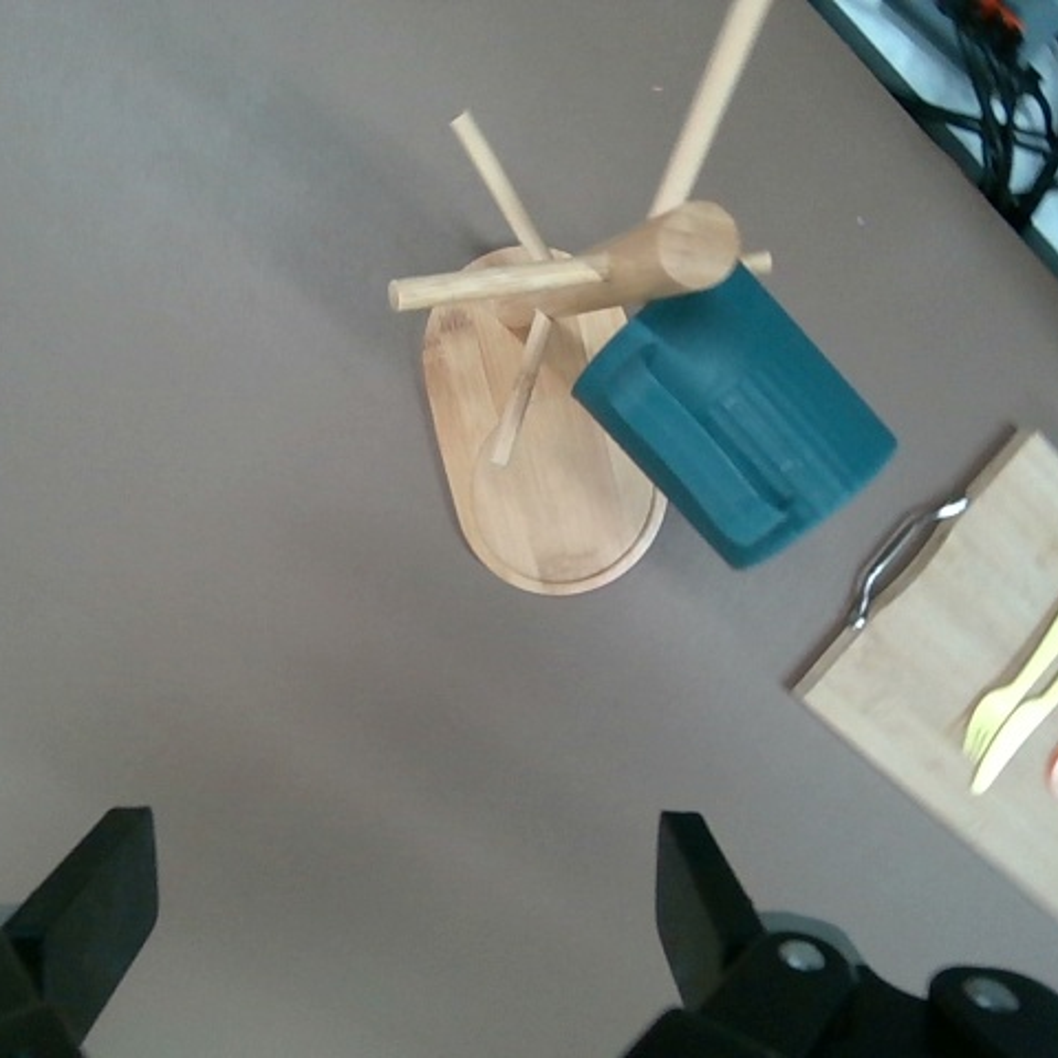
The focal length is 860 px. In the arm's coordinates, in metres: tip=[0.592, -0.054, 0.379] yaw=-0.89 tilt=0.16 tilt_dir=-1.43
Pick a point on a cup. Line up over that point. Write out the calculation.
Cup: pixel (737, 406)
Going straight down, the gripper lands at: (356, 536)
Error right in the image: about 0.124 m
Error up in the image: about 0.083 m
Image right, in the arm's axes = (cos(yaw), sin(yaw)) = (cos(-0.89), sin(-0.89)) = (0.629, -0.777)
Image up, in the arm's axes = (-sin(yaw), cos(yaw)) = (0.777, 0.629)
Move = error right * image right + error up * image up = 0.124 * (0.629, -0.777) + 0.083 * (0.777, 0.629) = (0.142, -0.044) m
Goal = tip + move = (0.592, -0.054) + (0.142, -0.044) = (0.734, -0.098) m
Length of the move = sqrt(0.142^2 + (-0.044)^2) = 0.149 m
Lined up before the move (within 0.02 m)? 0.149 >= 0.02, so no
